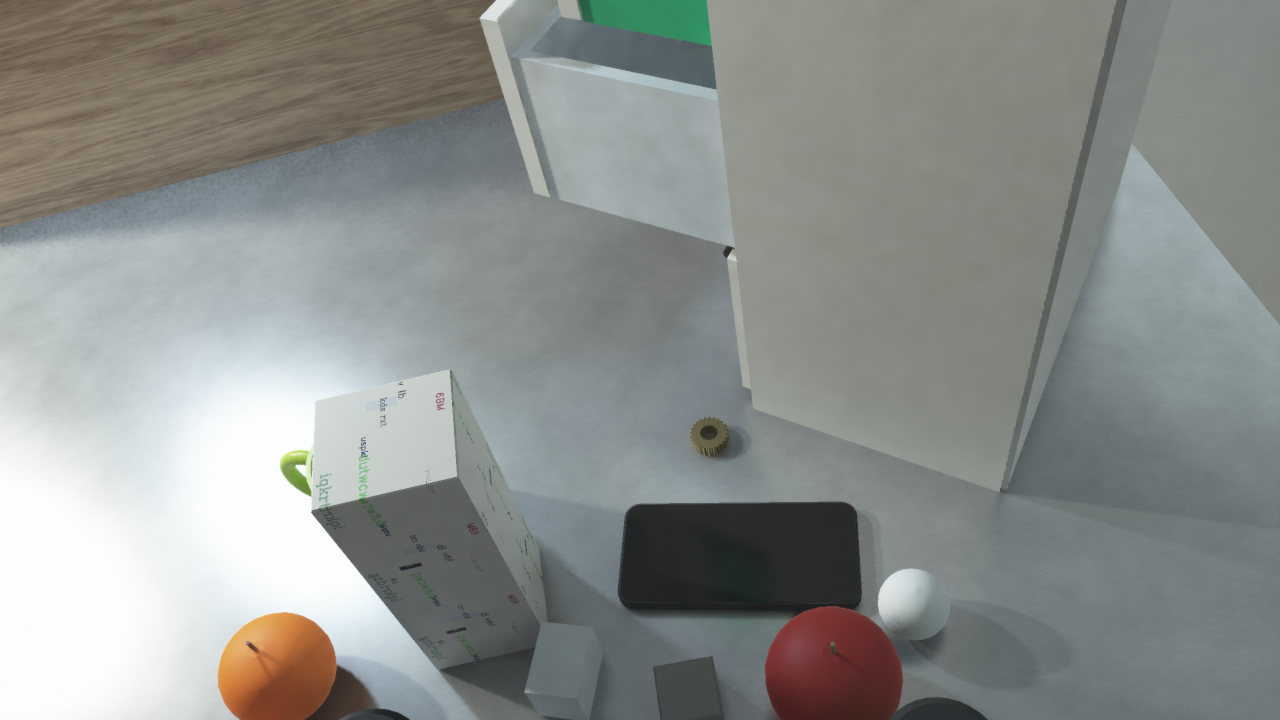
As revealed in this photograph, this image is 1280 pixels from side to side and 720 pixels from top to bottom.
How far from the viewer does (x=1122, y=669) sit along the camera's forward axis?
22.37 inches

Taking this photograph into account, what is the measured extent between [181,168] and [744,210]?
2.077 ft

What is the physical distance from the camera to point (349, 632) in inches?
25.73

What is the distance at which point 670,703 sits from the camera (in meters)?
0.560

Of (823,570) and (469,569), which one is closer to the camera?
(469,569)

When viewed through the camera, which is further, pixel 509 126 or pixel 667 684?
pixel 509 126

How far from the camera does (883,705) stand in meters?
0.527

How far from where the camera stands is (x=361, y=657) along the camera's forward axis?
0.642m

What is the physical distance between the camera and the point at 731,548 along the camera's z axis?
640 millimetres

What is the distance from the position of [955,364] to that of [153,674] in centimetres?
53.1

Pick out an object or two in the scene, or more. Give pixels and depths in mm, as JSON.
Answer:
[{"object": "block", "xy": [564, 671], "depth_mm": 577}, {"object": "phone", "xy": [740, 556], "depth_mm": 636}]

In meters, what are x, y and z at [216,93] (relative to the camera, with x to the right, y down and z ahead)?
(-0.373, -0.234, 0.907)

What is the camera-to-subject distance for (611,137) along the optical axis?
23.01 inches

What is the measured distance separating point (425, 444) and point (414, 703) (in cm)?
21.2

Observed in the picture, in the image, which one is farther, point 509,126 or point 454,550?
point 509,126

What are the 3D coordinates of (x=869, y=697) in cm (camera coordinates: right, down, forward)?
(11.6, 17.1, 52.2)

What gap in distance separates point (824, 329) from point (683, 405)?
0.149m

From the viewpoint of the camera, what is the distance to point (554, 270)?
0.823 meters
